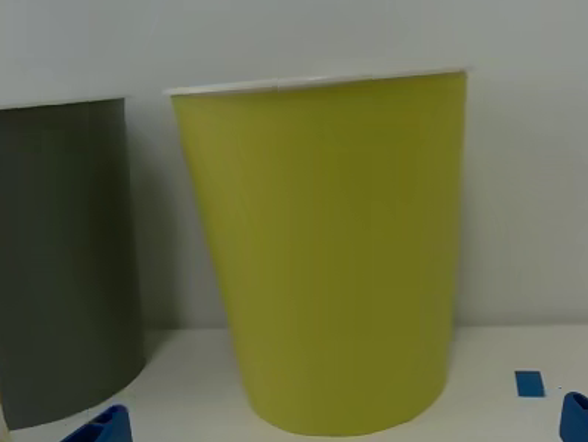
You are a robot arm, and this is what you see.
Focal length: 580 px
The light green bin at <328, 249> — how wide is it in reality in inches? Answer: 6.6 in
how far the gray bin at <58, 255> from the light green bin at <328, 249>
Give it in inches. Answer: 8.0 in
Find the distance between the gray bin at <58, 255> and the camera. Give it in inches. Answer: 16.1 in
